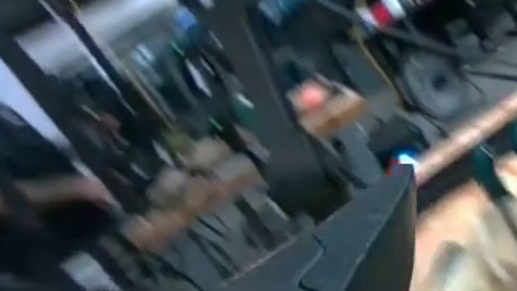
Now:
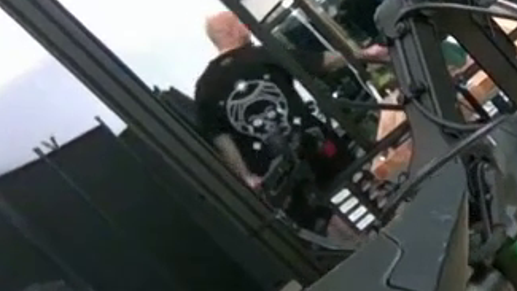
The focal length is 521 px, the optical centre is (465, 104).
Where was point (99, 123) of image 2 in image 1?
out of view
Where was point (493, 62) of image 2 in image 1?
moved
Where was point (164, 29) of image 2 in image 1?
out of view
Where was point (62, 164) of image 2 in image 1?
out of view
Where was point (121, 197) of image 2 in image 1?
out of view
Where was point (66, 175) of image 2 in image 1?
out of view
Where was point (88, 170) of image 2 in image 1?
out of view
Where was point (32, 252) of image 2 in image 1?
out of view
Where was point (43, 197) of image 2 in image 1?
out of view
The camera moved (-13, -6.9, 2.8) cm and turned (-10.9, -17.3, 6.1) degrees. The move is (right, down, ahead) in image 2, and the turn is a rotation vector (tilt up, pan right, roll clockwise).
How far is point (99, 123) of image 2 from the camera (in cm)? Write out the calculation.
In image 1: out of view, so can't triangulate
Depth ≈ 316.9 cm
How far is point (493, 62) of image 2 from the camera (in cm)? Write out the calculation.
In image 1: it moved, so can't triangulate
Depth ≈ 58.5 cm
